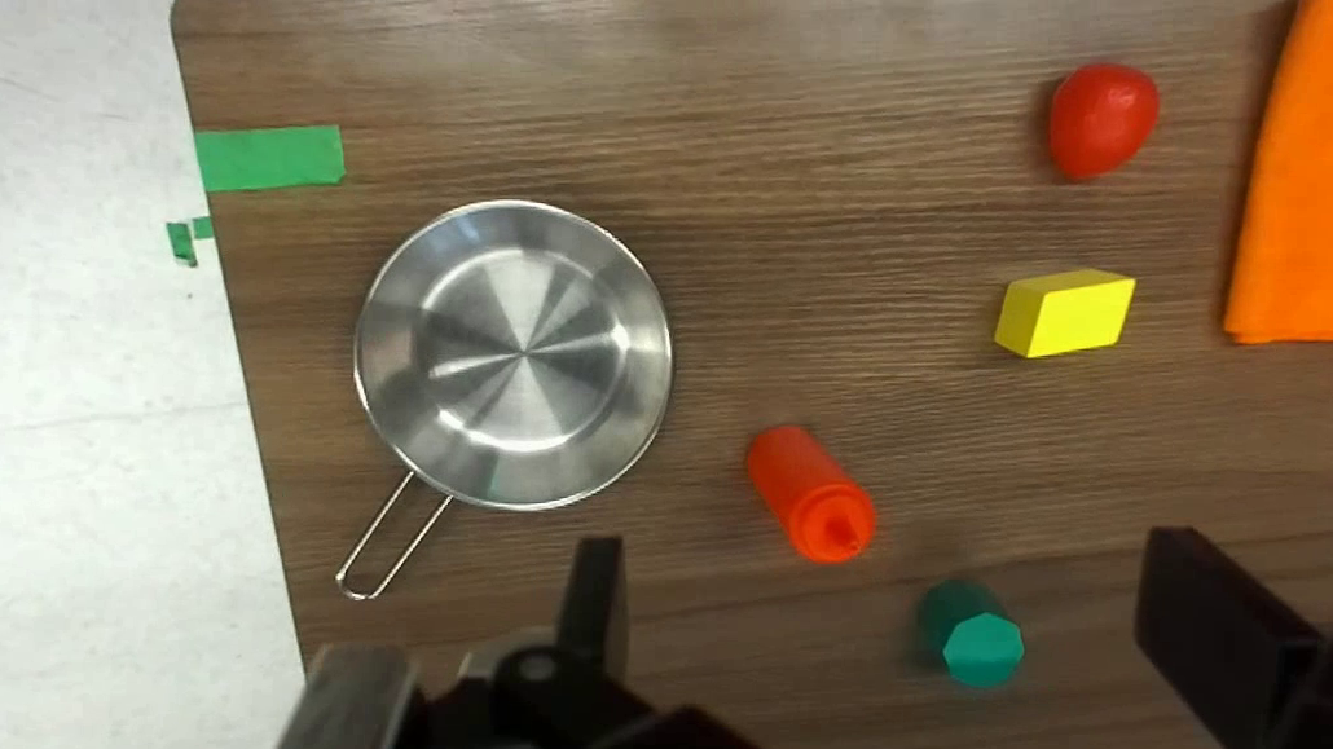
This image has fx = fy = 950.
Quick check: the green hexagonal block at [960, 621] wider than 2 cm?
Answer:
Yep.
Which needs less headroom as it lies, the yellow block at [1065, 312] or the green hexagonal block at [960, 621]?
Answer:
The yellow block.
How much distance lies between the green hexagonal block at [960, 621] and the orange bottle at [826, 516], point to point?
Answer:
Approximately 8.3 cm.
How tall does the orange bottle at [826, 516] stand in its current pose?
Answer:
Approximately 8.9 cm.
